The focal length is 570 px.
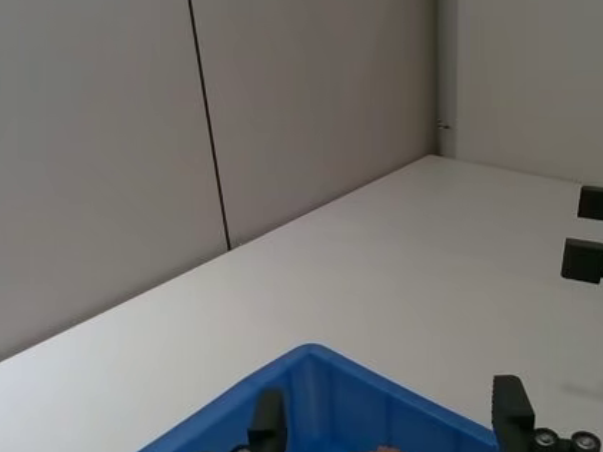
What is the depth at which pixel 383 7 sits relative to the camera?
0.745 meters

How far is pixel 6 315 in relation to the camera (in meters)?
0.494

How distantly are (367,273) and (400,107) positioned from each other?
13.44 inches

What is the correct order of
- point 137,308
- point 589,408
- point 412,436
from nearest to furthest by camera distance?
point 412,436
point 589,408
point 137,308

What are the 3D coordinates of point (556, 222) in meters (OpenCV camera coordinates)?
(0.307, -0.004, 0.650)

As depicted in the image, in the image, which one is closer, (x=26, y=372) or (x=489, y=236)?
(x=26, y=372)

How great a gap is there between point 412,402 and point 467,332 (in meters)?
0.190

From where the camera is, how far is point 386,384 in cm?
32.2

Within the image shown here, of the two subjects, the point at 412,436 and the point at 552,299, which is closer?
the point at 412,436

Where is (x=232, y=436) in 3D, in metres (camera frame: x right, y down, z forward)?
(-0.038, 0.117, 0.320)

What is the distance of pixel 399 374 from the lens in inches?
17.23

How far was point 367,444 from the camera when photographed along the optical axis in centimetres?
34.4

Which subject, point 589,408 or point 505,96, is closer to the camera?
point 589,408

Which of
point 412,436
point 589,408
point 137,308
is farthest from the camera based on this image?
point 137,308

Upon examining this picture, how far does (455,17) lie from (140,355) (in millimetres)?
622

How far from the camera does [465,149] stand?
845mm

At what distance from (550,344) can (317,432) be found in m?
0.215

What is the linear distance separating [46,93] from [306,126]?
31.0 centimetres

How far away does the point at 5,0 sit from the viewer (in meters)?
0.438

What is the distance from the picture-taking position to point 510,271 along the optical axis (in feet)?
1.850

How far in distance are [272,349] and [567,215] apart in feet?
1.357

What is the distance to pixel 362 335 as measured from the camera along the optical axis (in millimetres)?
487

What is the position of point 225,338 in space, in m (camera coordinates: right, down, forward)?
(-0.065, 0.097, 0.498)
